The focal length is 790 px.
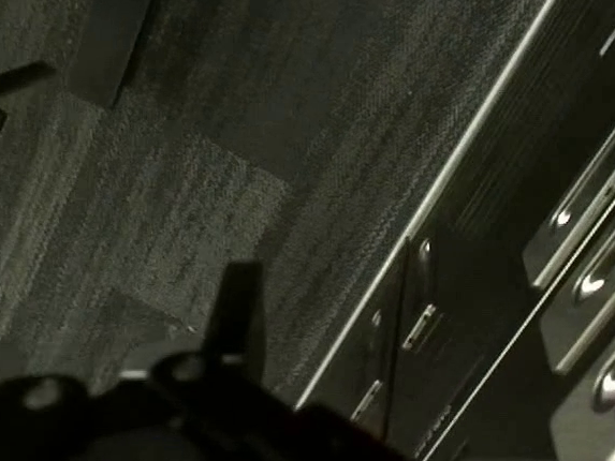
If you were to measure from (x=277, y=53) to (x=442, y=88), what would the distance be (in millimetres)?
251

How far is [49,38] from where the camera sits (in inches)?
47.56

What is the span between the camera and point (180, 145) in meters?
1.261

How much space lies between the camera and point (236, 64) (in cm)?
119.4

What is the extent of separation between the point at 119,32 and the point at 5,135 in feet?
0.957

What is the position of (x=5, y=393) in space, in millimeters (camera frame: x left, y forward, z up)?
(41, 108, -22)

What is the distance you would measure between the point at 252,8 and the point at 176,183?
0.313m

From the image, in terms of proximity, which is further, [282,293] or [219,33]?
[282,293]

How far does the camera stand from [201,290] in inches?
54.19

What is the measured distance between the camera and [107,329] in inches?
56.53

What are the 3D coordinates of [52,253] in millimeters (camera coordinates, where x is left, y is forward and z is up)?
(439, 1379, -41)

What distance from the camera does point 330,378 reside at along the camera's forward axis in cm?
135.5

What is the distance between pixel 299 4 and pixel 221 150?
0.261 meters

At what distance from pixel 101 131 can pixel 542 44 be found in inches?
26.88

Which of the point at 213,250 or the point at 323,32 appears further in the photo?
the point at 213,250

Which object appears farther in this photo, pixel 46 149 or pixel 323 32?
pixel 46 149

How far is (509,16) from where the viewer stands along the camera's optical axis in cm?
111.3

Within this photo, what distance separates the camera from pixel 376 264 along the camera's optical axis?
4.286 feet

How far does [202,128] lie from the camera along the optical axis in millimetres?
1244

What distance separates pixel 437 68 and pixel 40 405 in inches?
43.61

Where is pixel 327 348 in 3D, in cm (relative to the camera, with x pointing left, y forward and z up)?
(-3.7, 138.4, -21.0)
